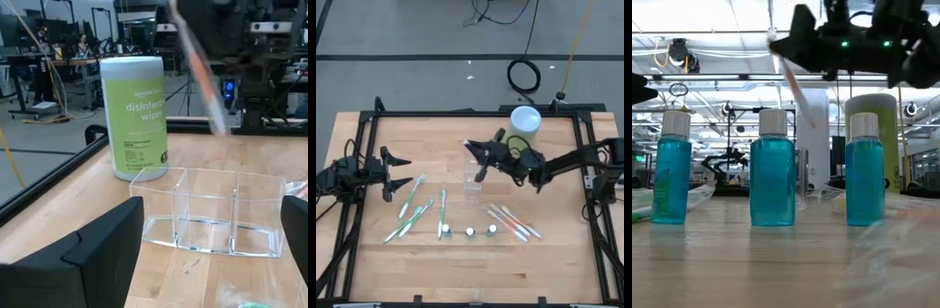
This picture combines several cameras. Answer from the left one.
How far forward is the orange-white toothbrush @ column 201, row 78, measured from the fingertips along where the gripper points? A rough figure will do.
18 centimeters

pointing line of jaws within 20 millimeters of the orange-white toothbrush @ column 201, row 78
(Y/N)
N

